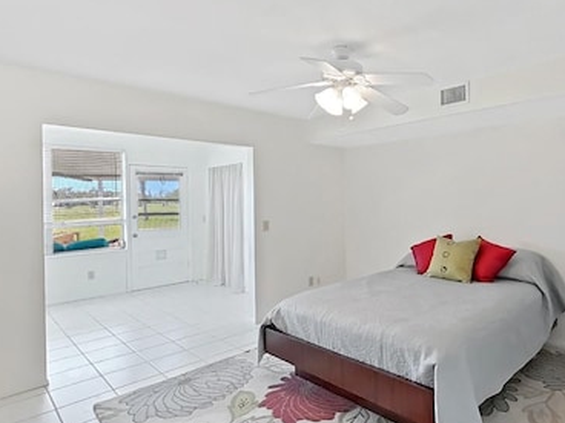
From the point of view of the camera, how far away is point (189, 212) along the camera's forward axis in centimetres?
679

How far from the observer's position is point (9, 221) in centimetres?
318

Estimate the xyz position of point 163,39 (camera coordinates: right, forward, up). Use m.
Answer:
(-0.69, 2.53, 1.07)

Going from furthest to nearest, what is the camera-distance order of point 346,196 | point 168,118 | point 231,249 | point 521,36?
point 231,249 > point 346,196 > point 168,118 > point 521,36

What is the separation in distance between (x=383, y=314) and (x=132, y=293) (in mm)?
4641

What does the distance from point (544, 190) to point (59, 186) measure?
5.97 m

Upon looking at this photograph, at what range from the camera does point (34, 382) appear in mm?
3259

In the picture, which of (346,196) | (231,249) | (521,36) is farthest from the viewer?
(231,249)

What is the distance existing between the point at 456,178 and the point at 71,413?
3663mm

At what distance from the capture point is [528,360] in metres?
2.52

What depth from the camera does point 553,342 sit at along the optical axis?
302 centimetres

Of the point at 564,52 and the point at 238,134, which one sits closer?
the point at 564,52

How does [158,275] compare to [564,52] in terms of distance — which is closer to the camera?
[564,52]

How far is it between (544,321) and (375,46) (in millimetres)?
2421

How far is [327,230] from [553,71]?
3108 millimetres

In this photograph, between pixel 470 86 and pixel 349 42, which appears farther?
pixel 470 86

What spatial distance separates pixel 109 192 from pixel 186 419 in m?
4.40

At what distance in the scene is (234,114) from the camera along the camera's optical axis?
4.10m

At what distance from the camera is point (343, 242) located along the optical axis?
5.10 meters

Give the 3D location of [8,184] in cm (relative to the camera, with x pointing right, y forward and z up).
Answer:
(-186, 317, 20)

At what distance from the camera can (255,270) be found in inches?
170

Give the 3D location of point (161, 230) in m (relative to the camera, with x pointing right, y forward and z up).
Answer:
(-1.77, 6.54, -0.29)

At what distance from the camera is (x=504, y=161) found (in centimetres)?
333
